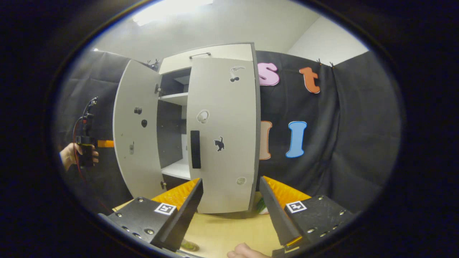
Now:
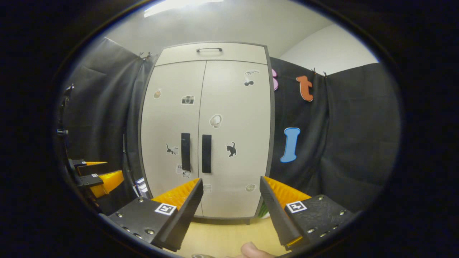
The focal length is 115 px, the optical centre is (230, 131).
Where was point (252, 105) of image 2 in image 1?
[238, 101]
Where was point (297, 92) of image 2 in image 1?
[301, 84]
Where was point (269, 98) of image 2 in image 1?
[254, 92]
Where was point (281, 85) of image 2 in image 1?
[282, 79]
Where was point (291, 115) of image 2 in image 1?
[296, 108]
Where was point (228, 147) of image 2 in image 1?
[216, 141]
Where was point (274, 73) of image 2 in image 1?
[275, 68]
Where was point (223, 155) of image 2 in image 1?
[212, 150]
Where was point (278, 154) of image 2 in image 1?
[284, 149]
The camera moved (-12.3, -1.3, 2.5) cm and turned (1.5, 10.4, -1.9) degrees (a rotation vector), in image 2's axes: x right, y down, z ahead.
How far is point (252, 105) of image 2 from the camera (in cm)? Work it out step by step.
In image 1: (238, 101)
Lens distortion: too large to triangulate
Depth by eye ≈ 39.2 cm
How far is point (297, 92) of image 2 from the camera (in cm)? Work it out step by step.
In image 1: (301, 84)
Lens distortion: too large to triangulate
Depth by eye ≈ 79.5 cm
